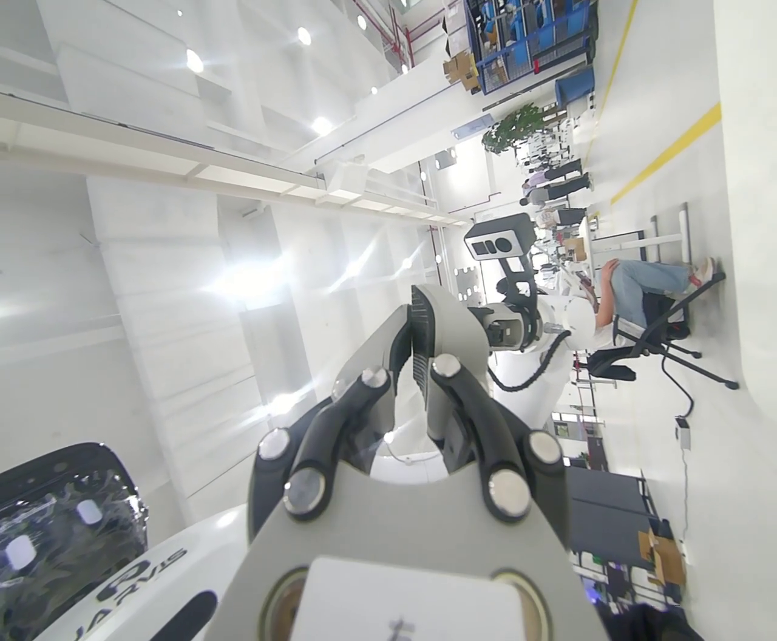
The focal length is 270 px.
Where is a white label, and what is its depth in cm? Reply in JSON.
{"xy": [349, 600], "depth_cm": 4.6}
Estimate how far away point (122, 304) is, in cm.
337.2
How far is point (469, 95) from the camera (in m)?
4.839
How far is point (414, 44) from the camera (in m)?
6.188
